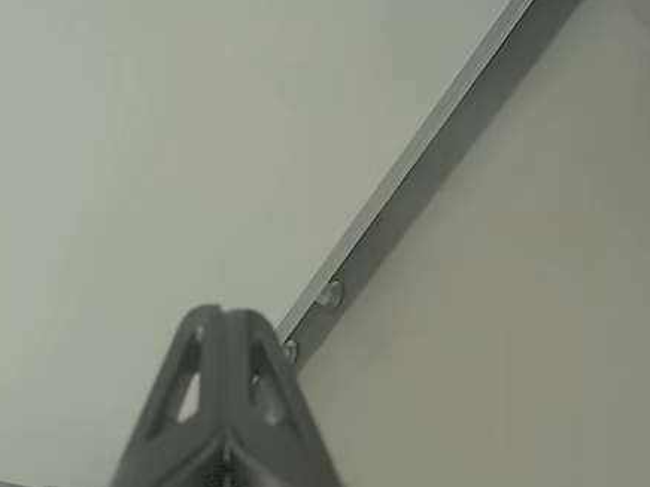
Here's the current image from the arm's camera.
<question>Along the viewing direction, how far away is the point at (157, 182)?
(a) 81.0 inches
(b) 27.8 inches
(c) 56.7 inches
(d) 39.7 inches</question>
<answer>(b) 27.8 inches</answer>
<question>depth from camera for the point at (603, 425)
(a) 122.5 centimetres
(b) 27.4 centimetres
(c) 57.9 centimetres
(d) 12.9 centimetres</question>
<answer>(c) 57.9 centimetres</answer>
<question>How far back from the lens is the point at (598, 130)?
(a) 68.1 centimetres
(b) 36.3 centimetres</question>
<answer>(a) 68.1 centimetres</answer>
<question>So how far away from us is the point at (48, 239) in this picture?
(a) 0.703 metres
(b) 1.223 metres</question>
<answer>(a) 0.703 metres</answer>
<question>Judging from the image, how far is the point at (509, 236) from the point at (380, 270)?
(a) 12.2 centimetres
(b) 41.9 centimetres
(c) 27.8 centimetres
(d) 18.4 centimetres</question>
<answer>(d) 18.4 centimetres</answer>
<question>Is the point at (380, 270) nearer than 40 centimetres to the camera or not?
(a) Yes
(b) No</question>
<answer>(b) No</answer>
